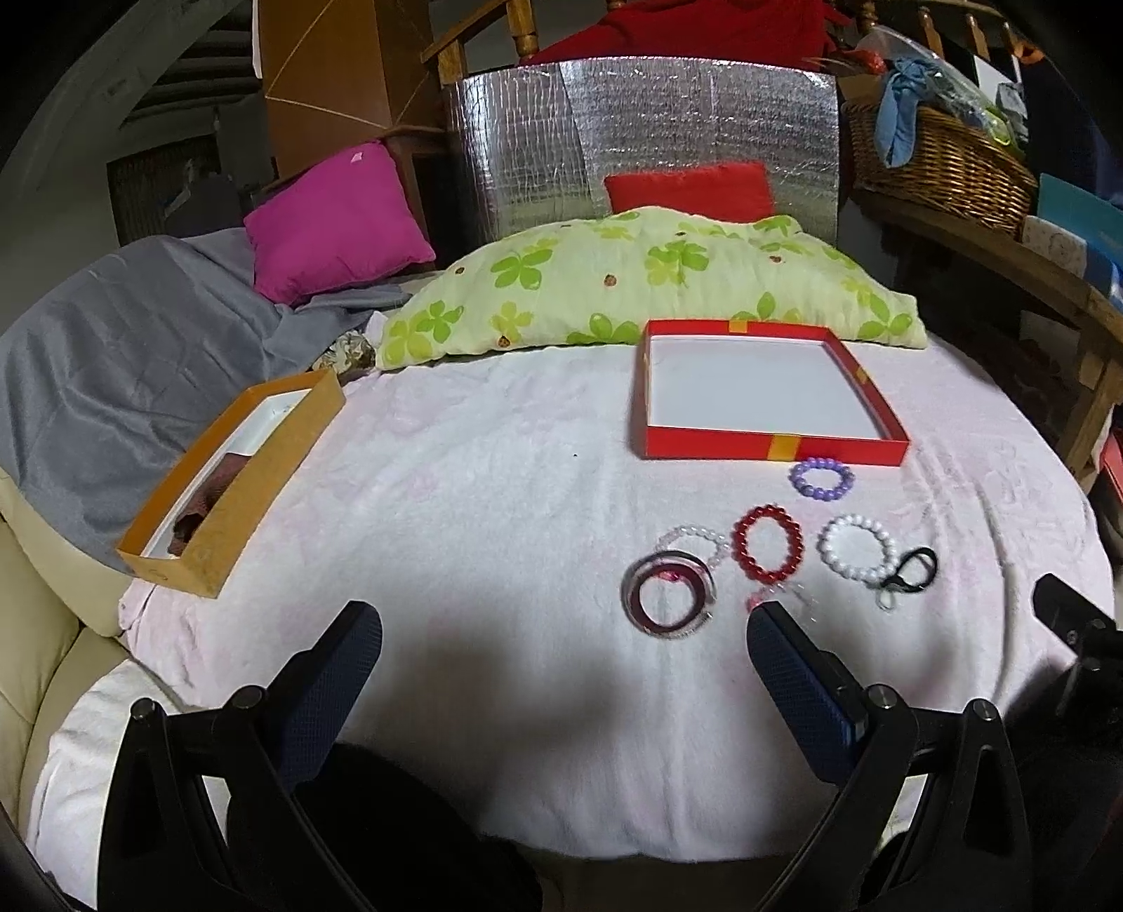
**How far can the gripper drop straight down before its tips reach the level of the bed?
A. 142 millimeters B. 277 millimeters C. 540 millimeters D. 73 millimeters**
A

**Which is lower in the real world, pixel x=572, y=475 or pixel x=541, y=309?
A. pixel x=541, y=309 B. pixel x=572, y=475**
B

